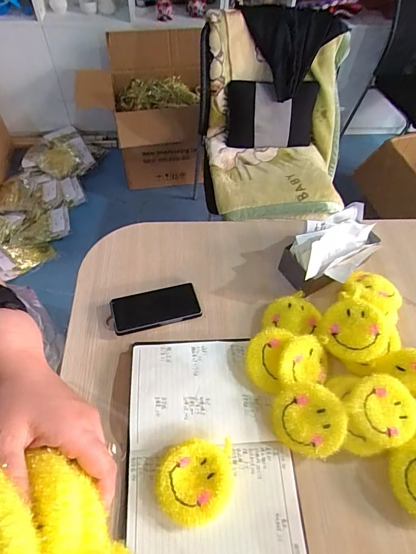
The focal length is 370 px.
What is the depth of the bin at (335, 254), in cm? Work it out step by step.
Edge pixels: (278, 268), (374, 226)
True size parallel to the image plane ≈ 21.1 cm
Size in the image = √((374 - 278)² + (268 - 226)²) = 105 px
Depth = focal length × true size / size in the image = 370 × 21.1 / 105 = 74.4 cm
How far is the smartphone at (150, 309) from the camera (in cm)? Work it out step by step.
Edge pixels: (112, 318), (197, 299)
True size parallel to the image plane ≈ 16.3 cm
Size in the image = √((197 - 112)² + (318 - 299)²) = 87 px
Depth = focal length × true size / size in the image = 370 × 16.3 / 87 = 69.3 cm
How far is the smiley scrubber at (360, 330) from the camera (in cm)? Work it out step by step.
Edge pixels: (317, 327), (393, 327)
True size parallel to the image plane ≈ 13.1 cm
Size in the image = 393 - 317 = 76 px
Depth = focal length × true size / size in the image = 370 × 13.1 / 76 = 63.8 cm
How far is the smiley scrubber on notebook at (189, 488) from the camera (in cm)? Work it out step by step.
Edge pixels: (194, 438), (194, 527)
True size parallel to the image plane ≈ 13.0 cm
Size in the image = 527 - 438 = 89 px
Depth = focal length × true size / size in the image = 370 × 13.0 / 89 = 54.0 cm
